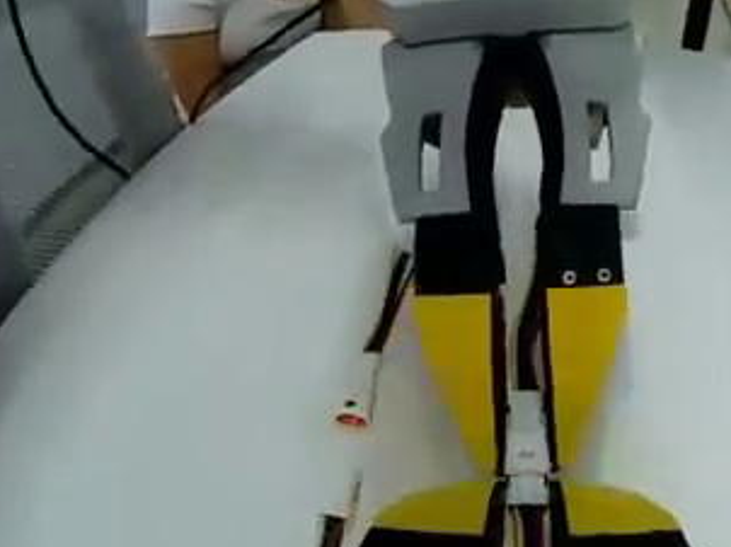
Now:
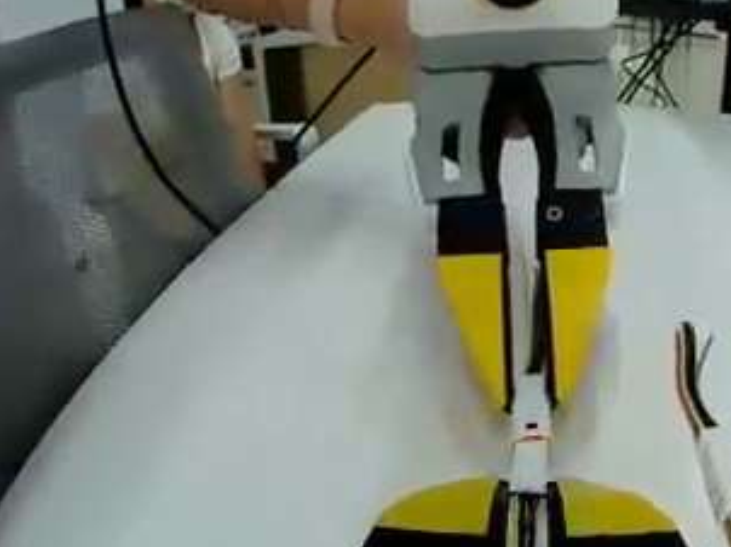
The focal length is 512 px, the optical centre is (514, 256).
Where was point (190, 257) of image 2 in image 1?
[101, 199]
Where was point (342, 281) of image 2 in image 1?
[227, 221]
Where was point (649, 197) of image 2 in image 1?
hidden
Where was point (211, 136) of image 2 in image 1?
[128, 76]
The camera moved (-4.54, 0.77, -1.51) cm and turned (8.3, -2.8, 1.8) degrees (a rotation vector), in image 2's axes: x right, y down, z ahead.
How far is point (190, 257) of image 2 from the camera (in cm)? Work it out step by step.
Match in image 1: (101, 199)
Lens distortion: too large to triangulate
Estimated depth ~ 27.0 cm
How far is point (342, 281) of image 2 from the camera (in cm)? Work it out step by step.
Match in image 1: (227, 221)
Lens distortion: too large to triangulate
Estimated depth ~ 24.9 cm
